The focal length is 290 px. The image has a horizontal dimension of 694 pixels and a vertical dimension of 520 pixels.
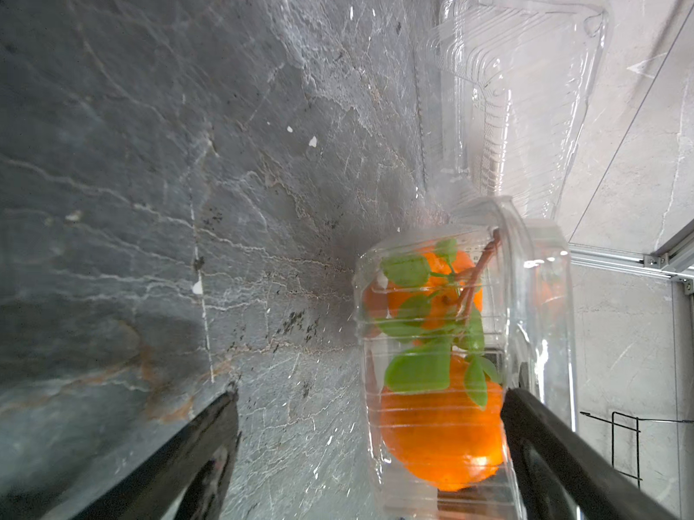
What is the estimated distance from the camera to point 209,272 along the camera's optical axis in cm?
10.4

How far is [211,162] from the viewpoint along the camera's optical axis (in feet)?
0.320

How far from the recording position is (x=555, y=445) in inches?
2.71

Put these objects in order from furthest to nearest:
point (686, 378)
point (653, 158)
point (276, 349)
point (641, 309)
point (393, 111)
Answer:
point (641, 309), point (686, 378), point (653, 158), point (393, 111), point (276, 349)

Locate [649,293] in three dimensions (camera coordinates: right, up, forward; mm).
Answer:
(657, -69, 577)

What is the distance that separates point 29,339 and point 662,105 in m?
0.575

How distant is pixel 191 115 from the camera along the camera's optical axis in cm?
9.0

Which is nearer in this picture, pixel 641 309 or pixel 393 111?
pixel 393 111

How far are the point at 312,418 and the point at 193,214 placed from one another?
13.6 centimetres

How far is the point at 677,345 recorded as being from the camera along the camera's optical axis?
20.85 inches

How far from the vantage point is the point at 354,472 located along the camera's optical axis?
26.0 cm

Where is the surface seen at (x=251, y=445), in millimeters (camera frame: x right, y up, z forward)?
(-42, -78, 139)

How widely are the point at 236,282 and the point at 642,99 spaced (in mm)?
516

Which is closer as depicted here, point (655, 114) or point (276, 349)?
point (276, 349)

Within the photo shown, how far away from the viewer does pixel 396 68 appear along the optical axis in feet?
0.653

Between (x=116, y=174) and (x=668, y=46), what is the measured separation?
1.641 feet

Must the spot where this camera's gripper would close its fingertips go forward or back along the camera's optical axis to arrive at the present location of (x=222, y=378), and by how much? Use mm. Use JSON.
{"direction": "forward", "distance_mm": 21}

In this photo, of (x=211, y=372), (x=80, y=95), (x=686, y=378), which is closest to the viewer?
(x=80, y=95)

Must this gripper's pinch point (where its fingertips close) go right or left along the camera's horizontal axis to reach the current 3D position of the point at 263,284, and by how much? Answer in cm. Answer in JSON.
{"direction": "left", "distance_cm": 4.4}

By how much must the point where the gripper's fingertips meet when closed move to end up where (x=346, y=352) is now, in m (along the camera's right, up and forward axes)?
(-0.008, -0.013, 0.110)

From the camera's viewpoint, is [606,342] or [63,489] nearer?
[63,489]

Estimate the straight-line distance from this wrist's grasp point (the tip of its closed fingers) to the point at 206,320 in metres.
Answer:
0.064

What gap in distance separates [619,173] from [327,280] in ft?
1.812

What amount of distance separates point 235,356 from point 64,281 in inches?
2.38

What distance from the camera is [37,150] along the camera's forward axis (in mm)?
66

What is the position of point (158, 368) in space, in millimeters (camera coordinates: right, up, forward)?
(-57, -31, 96)

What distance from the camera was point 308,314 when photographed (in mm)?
159
